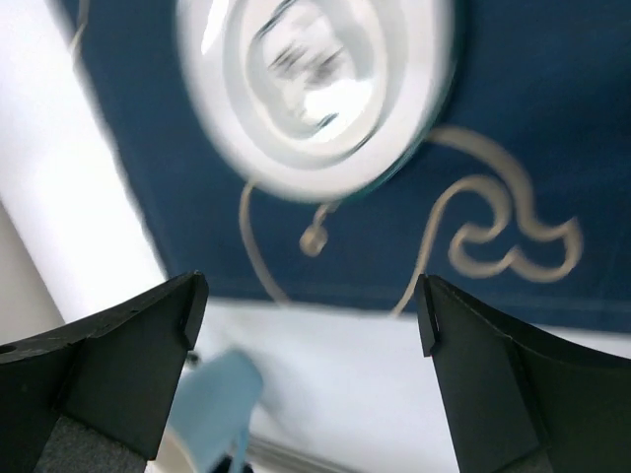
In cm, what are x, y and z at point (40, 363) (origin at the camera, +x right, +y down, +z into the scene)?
(-5.1, 2.3, 6.9)

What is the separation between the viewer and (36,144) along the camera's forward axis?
0.45 metres

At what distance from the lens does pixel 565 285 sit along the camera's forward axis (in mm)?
204

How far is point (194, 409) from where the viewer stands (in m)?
0.33

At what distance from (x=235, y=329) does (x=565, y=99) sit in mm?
327

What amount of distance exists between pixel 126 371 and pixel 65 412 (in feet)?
0.07

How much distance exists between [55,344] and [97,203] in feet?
1.32

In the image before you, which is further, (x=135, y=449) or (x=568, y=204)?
(x=568, y=204)

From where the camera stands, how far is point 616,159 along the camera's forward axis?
0.17 meters

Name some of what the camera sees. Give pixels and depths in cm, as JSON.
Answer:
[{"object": "placemat", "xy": [532, 148], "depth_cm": 18.8}, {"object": "blurred plate", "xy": [315, 89], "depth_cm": 23.3}]

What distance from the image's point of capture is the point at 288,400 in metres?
0.38

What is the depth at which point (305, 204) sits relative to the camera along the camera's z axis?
0.27 metres

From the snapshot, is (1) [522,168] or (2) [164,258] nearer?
(1) [522,168]

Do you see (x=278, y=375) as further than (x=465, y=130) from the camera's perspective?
Yes

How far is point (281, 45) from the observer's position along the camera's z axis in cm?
23.3

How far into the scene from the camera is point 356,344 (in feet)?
0.99

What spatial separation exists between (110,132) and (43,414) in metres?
0.35

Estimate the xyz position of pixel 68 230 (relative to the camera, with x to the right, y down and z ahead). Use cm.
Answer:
(-32.8, -0.5, 49.1)
